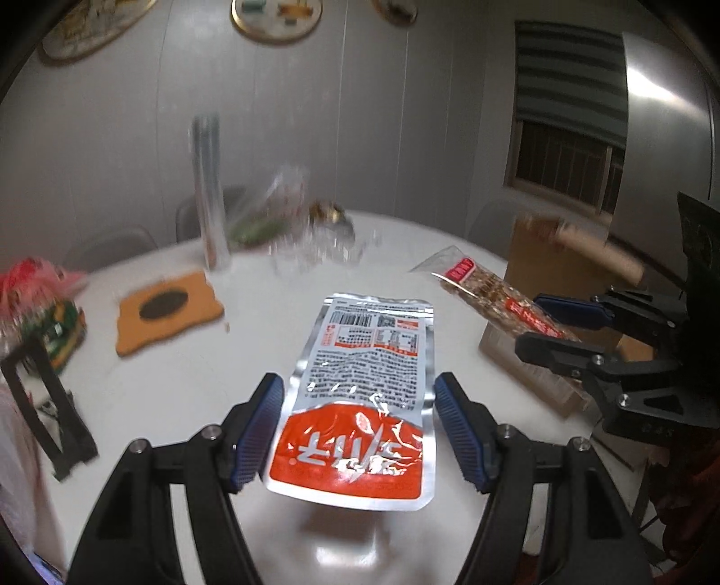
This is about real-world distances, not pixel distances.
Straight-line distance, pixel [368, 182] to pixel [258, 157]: 606mm.
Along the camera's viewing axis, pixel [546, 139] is 1327mm out.
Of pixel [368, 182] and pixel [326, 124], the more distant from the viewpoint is pixel [368, 182].
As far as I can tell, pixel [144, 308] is 363mm from the camera.
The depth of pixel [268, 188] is 505mm.
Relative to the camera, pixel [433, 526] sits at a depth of 161mm.
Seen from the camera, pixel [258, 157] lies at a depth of 976mm.
